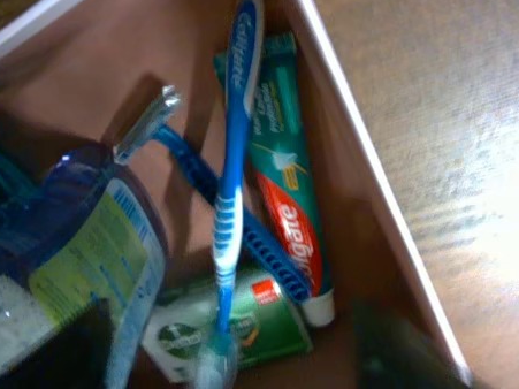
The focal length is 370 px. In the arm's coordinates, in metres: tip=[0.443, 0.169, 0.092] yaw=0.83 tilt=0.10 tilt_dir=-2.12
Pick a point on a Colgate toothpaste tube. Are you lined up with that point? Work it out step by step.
Colgate toothpaste tube: at (284, 199)
Going straight down, the gripper lands at: (235, 207)
Offset right in the image ≈ 0.021 m
Offset up in the image ≈ -0.009 m (measured in the arm's xy plane; from this camera angle, the point appears above the landing spot)
Image right, in the arm's axes = (cos(yaw), sin(yaw)) = (cos(0.83), sin(0.83)) = (0.675, 0.738)
Image up, in the arm's axes = (-sin(yaw), cos(yaw)) = (-0.738, 0.675)
Move = offset right × image right + offset up × image up = 0.021 × (0.675, 0.738) + (-0.009) × (-0.738, 0.675) = (0.021, 0.009) m
Target = tip + move = (0.443, 0.169) + (0.021, 0.009) = (0.464, 0.178) m
Distance to move = √(0.021² + 0.009²) = 0.023 m
Lined up (within 0.02 m)? 0.023 ≥ 0.02, so no
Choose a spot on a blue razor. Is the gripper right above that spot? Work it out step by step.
Blue razor: at (190, 173)
Going straight down, the gripper lands at: (235, 207)
Offset right in the image ≈ -0.023 m
Offset up in the image ≈ -0.002 m
Image right, in the arm's axes = (cos(yaw), sin(yaw)) = (cos(0.83), sin(0.83)) = (0.675, 0.738)
Image up, in the arm's axes = (-sin(yaw), cos(yaw)) = (-0.738, 0.675)
Move = offset right × image right + offset up × image up = -0.023 × (0.675, 0.738) + (-0.002) × (-0.738, 0.675) = (-0.014, -0.018) m
Target = tip + move = (0.443, 0.169) + (-0.014, -0.018) = (0.429, 0.151) m
Distance to move = √((-0.014)² + (-0.018)²) = 0.023 m
Lined up (within 0.02 m)? 0.023 ≥ 0.02, so no
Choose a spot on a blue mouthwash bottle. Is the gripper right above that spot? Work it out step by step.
Blue mouthwash bottle: at (92, 239)
Going straight down, the gripper lands at: (235, 207)
Offset right in the image ≈ -0.051 m
Offset up in the image ≈ -0.008 m
Image right, in the arm's axes = (cos(yaw), sin(yaw)) = (cos(0.83), sin(0.83)) = (0.675, 0.738)
Image up, in the arm's axes = (-sin(yaw), cos(yaw)) = (-0.738, 0.675)
Move = offset right × image right + offset up × image up = -0.051 × (0.675, 0.738) + (-0.008) × (-0.738, 0.675) = (-0.029, -0.043) m
Target = tip + move = (0.443, 0.169) + (-0.029, -0.043) = (0.414, 0.126) m
Distance to move = √((-0.029)² + (-0.043)²) = 0.052 m
Lined up (within 0.02 m)? 0.052 ≥ 0.02, so no
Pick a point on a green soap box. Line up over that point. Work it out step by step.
Green soap box: at (236, 328)
Going straight down, the gripper lands at: (235, 207)
Offset right in the image ≈ 0.001 m
Offset up in the image ≈ -0.083 m
Image right, in the arm's axes = (cos(yaw), sin(yaw)) = (cos(0.83), sin(0.83)) = (0.675, 0.738)
Image up, in the arm's axes = (-sin(yaw), cos(yaw)) = (-0.738, 0.675)
Move = offset right × image right + offset up × image up = 0.001 × (0.675, 0.738) + (-0.083) × (-0.738, 0.675) = (0.062, -0.055) m
Target = tip + move = (0.443, 0.169) + (0.062, -0.055) = (0.505, 0.114) m
Distance to move = √(0.062² + (-0.055)²) = 0.083 m
Lined up before the move (within 0.02 m)? 0.083 ≥ 0.02, so no
